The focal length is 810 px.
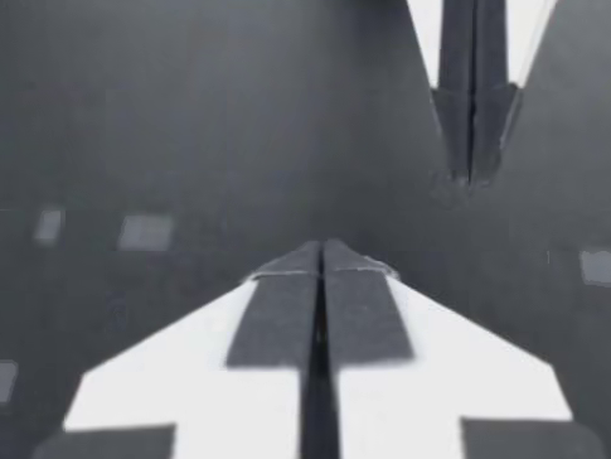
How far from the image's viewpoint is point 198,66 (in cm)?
43.3

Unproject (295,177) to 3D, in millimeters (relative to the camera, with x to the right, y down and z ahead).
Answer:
(-5, -26, 393)

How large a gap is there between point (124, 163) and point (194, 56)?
0.08 metres

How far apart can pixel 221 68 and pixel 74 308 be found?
0.15 m

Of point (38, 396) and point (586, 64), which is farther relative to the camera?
point (586, 64)

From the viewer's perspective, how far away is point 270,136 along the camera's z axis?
0.41 metres

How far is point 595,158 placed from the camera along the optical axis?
399 millimetres

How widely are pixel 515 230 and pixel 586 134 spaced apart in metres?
0.07

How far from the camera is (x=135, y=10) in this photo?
0.46 meters

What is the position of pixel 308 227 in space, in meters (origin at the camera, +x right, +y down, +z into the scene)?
(0.001, -0.001, 0.377)

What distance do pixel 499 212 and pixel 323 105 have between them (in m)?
0.11

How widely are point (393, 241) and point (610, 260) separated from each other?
0.331 feet

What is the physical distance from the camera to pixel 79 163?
1.305 ft

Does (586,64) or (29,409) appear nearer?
(29,409)

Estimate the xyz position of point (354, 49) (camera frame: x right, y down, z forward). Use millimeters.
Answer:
(27, -98, 439)

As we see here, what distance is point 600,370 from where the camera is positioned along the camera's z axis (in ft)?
1.11

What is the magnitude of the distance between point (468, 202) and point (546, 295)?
0.192ft

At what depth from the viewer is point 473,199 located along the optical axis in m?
0.39

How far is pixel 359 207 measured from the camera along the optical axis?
38.3 centimetres

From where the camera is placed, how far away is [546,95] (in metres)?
0.42
